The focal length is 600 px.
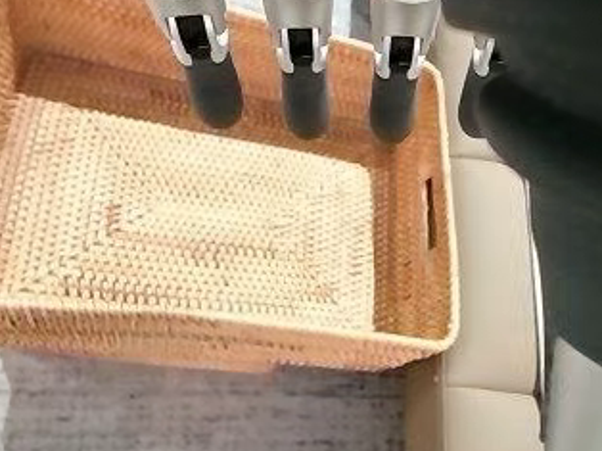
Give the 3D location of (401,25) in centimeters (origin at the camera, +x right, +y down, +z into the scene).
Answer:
(2.4, -4.8, 14.3)

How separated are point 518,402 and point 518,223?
145 millimetres

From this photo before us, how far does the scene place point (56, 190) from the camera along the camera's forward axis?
1.678 feet

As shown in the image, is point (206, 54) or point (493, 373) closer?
point (206, 54)

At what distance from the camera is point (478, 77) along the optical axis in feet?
0.516

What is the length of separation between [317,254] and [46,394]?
0.279 meters

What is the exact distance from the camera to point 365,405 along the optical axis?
62.6 cm

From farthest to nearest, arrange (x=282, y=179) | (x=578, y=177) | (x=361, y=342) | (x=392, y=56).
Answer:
(x=282, y=179) → (x=361, y=342) → (x=392, y=56) → (x=578, y=177)

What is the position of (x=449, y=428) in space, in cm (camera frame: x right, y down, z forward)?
(11.2, 15.3, 43.0)

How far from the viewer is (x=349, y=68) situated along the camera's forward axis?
1.758 feet

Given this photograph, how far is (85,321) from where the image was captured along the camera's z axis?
15.71 inches

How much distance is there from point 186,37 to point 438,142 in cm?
39.2

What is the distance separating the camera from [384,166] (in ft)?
1.928

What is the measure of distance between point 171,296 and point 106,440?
163 millimetres

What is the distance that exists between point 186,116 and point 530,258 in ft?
1.103

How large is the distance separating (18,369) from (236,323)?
27.2cm

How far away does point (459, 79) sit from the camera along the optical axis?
55.0cm

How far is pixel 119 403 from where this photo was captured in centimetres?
56.5

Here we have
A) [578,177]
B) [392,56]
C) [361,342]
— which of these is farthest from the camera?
[361,342]

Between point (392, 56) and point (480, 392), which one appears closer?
point (392, 56)

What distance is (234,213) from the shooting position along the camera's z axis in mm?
543

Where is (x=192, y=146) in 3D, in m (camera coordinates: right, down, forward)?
(-0.100, -0.072, 0.560)

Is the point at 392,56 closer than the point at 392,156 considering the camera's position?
Yes
